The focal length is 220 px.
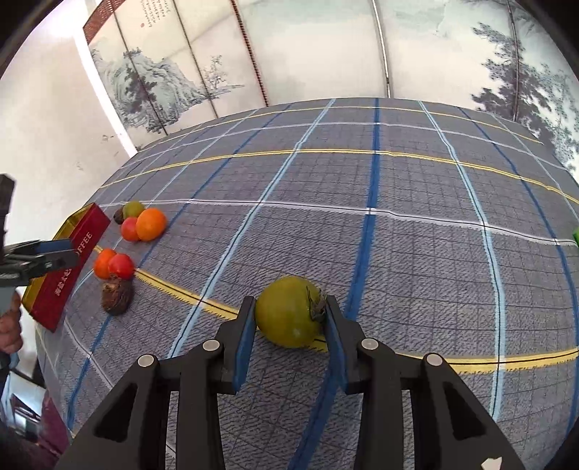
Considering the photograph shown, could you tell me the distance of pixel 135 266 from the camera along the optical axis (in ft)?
0.663

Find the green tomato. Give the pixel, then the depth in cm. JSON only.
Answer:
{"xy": [289, 311], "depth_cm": 10.2}

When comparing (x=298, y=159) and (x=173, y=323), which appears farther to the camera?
(x=298, y=159)

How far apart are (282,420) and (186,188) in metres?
0.299

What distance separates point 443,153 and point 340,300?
23.4 centimetres

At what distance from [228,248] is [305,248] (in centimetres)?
6.7

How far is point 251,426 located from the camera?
9.1 cm

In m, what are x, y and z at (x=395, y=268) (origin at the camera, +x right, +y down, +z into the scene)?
(0.070, 0.014, 0.135)

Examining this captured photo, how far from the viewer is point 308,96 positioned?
2.380ft

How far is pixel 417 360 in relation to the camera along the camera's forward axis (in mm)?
66

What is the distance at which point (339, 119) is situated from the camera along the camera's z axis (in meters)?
0.334

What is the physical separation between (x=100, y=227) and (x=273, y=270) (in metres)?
0.346

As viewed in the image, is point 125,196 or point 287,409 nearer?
point 287,409

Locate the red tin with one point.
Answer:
(68, 267)

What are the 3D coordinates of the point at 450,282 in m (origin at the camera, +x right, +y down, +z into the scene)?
(0.105, 0.023, 0.116)

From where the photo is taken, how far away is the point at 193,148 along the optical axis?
0.416 meters

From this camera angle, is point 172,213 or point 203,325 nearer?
point 203,325

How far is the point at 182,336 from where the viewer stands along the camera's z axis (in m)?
0.138

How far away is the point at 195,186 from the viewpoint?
28.3cm
